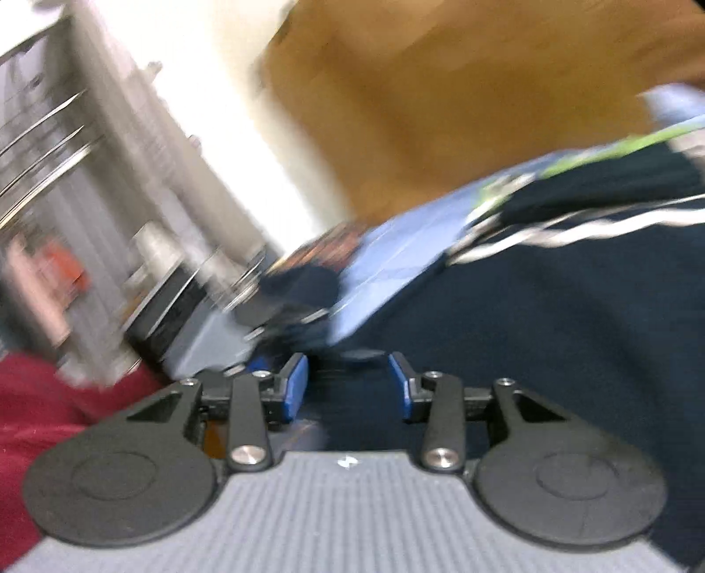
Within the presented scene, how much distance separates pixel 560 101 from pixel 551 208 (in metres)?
0.203

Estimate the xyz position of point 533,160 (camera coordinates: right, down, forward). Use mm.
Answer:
(300, -213, 447)

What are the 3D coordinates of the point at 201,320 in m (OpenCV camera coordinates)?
(-0.119, 0.024, 0.242)

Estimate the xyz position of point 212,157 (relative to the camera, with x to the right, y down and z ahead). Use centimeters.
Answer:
(-42.0, -40.5, 87.9)

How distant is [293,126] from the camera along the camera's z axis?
78.2 cm

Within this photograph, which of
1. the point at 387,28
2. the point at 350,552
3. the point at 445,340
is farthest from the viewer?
the point at 387,28

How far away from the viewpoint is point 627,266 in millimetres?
173

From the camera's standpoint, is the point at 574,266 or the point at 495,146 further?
the point at 495,146

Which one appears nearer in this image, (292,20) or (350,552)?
(350,552)

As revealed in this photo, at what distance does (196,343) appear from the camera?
0.780ft

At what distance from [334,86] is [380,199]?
0.299 m

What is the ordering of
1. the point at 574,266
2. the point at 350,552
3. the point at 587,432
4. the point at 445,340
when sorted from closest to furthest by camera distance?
the point at 350,552 < the point at 587,432 < the point at 574,266 < the point at 445,340

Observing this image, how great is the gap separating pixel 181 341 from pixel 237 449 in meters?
0.198

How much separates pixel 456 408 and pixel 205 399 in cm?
7.0

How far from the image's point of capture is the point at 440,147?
1.863ft

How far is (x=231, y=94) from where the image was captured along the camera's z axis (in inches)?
31.54

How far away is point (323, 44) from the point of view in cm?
53.7

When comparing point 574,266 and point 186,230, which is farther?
point 186,230

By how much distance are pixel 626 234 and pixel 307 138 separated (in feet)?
2.514

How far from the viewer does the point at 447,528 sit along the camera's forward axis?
3.9 centimetres

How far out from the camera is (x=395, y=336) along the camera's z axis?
1.059 feet

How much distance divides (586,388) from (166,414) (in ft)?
0.635

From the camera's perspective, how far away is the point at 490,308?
0.263 metres
